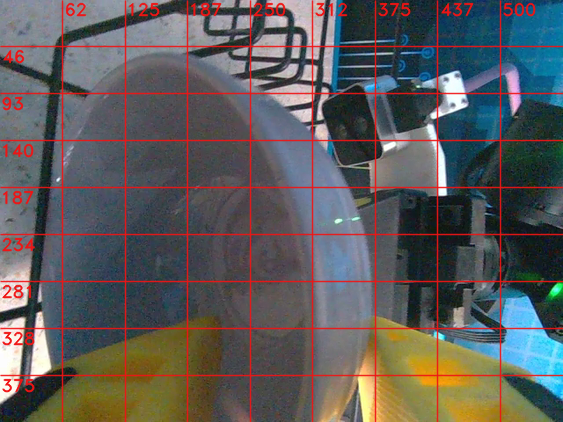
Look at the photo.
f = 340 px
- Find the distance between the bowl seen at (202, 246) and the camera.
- Roughly 5.0 in
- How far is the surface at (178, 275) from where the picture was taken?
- Roughly 5.2 in
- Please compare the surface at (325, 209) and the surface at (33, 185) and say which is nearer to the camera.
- The surface at (325, 209)
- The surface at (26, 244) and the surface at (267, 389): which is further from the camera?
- The surface at (26, 244)
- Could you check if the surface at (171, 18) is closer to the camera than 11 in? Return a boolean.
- True
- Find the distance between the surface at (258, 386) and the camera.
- Roughly 4.4 in
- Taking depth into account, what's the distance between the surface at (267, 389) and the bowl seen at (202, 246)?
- Roughly 2.1 in
